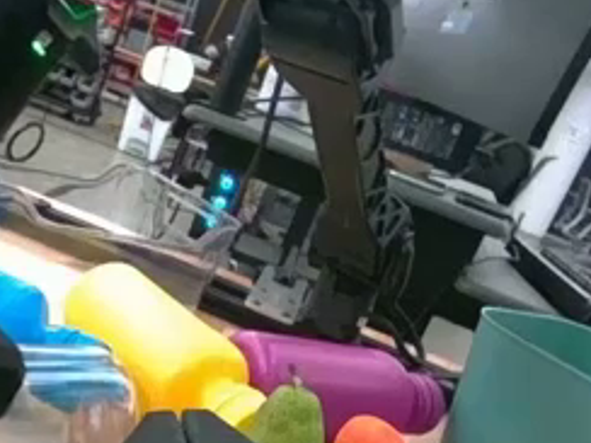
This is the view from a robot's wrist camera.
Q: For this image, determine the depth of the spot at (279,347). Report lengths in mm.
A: 542 mm
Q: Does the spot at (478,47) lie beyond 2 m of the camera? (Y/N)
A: N
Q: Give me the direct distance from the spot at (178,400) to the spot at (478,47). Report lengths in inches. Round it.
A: 34 in
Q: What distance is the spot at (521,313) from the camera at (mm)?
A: 692 mm
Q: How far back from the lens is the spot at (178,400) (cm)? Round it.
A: 46 cm
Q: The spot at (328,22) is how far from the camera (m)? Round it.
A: 0.51 m
